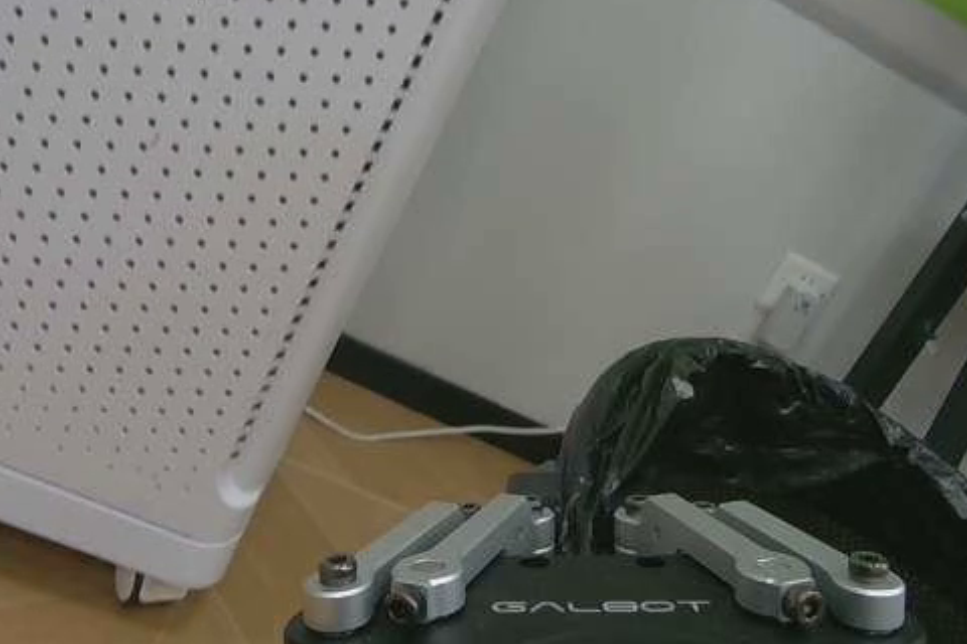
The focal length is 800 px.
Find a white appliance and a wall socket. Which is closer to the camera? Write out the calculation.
White appliance: pixel (184, 41), depth ~ 45.1 cm
Wall socket: pixel (802, 284), depth ~ 106.5 cm
Comparison: 45.1 < 106.5
Closer: white appliance
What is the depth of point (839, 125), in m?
1.009
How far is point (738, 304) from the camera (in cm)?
108.1
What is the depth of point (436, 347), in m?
1.084
